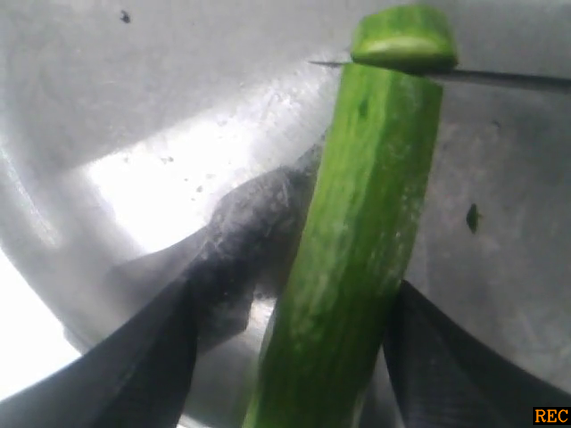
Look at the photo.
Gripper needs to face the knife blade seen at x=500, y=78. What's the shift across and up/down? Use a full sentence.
Pointing the fingers straight at the knife blade seen at x=500, y=78 calls for a shift of 57 mm right and 59 mm up.
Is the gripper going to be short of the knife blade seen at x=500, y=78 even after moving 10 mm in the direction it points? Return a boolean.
true
